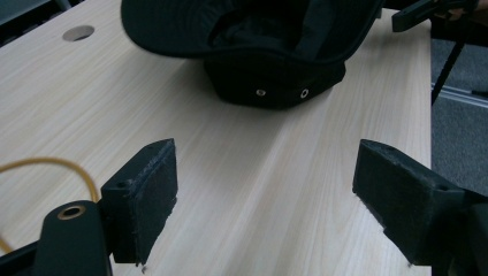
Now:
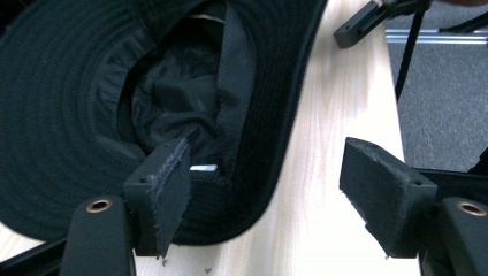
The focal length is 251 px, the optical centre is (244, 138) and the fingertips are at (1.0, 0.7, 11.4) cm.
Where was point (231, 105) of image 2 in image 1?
[311, 36]
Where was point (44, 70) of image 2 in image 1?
out of view
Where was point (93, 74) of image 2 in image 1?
[198, 7]
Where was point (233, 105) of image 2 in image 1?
[312, 36]
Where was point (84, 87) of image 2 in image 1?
[191, 12]
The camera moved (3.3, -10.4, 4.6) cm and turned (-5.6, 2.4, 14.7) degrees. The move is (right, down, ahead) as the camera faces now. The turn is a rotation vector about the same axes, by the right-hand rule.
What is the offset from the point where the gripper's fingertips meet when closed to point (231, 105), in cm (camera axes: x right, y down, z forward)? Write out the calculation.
In image 1: (311, 36)
Lens distortion: small
Without the rotation = (311, 36) rotated by (5.6, -2.4, -14.7) degrees = (271, -6)
Parallax in y = -6 - 105 = -111 px
Pixels from centre = -6 - 138 = -144 px
Depth = (focal length × move down - pixels from centre × move ahead) / parallax = (251 × (-10.4) - (-144) × 4.6) / (-111) = (-2610.4 - (-662.4)) / (-111) = -1948 / (-111) = 17.5 cm
Right of the camera = (x - centre x) × depth / focal length = (231 - 244) × 17.5 / 251 = -0.9 cm
Down from the camera = (y - centre y) × depth / focal length = (105 - 138) × 17.5 / 251 = -2.3 cm
From the fingertips = (right, down, depth) - fingertips = (-0.9, -2.3, 17.5) - (1.0, 0.7, 11.4) = (-1.9, -3.0, 6.1) cm
Between the fingers? no
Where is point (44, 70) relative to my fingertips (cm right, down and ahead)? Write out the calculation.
In image 1: out of view, so can't triangulate
Estimated depth ≈ 20.2 cm
Right of the camera ≈ -16.3 cm
Down from the camera ≈ -5.5 cm
From the fingertips = (right, down, depth) - fingertips = (-16.3, -5.5, 20.2) - (1.0, 0.7, 11.4) = (-17.3, -6.2, 8.8) cm
Between the fingers? no
